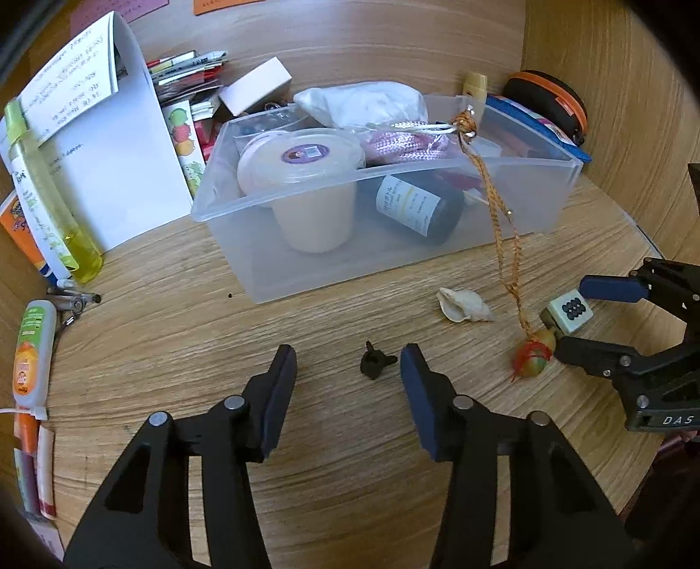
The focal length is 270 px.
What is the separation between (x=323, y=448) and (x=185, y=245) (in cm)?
19.0

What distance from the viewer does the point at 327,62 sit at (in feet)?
0.847

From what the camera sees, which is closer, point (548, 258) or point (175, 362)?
point (175, 362)

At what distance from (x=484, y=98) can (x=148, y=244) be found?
476 mm

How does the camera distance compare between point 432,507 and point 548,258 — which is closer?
point 432,507

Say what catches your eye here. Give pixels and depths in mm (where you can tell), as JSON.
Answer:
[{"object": "tube", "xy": [33, 350]}, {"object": "white shell", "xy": [463, 304], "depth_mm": 136}, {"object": "yellow bottle", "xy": [48, 197]}, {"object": "bin", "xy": [306, 271], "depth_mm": 147}]

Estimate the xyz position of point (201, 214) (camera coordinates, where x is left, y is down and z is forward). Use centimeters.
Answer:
(6.2, -2.9, 9.7)

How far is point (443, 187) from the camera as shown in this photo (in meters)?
0.125

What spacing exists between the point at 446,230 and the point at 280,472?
6.30 inches

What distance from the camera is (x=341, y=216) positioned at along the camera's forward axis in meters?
0.122

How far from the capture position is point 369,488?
0.092m

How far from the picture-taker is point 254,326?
0.147 metres

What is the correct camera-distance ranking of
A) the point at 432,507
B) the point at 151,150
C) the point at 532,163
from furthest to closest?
the point at 151,150 → the point at 532,163 → the point at 432,507

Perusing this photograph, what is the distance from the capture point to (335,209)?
11.8 centimetres

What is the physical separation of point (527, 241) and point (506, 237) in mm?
24

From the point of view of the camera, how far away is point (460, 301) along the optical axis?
0.449 feet

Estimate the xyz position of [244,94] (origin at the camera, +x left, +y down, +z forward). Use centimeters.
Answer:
(10.6, -18.8, 20.5)

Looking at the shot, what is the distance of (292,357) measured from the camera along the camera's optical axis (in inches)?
4.39
